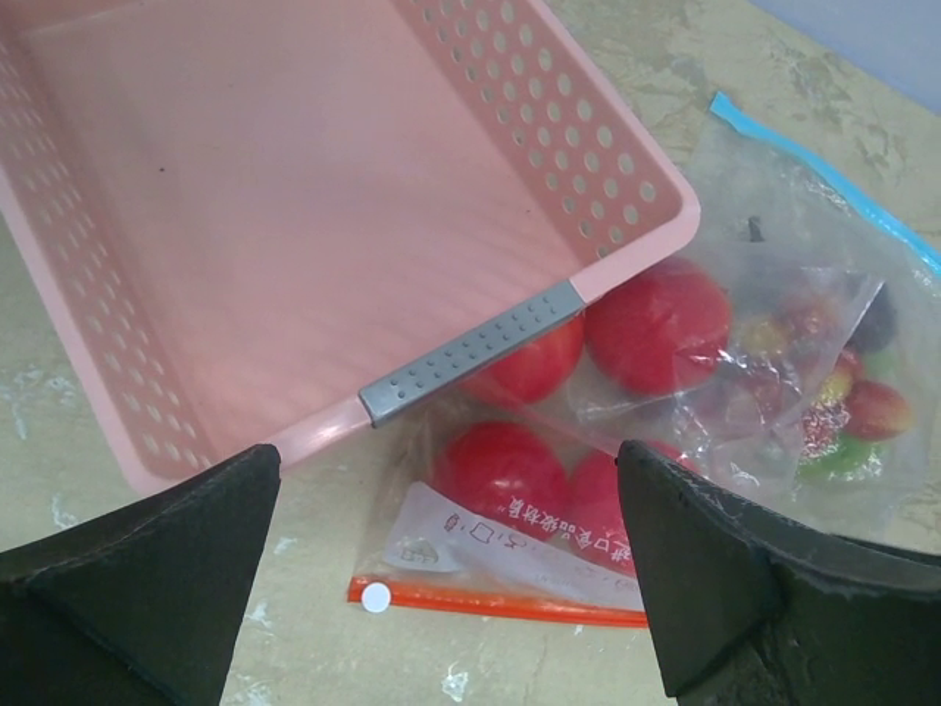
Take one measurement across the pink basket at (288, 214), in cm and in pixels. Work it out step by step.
Real span ≈ 21.0 cm
Edge pixels: (19, 246), (681, 246)
Span in pixels = 681 − 19 = 662 px
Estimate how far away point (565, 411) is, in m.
0.323
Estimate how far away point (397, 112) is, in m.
0.311
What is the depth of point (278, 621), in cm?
31.1
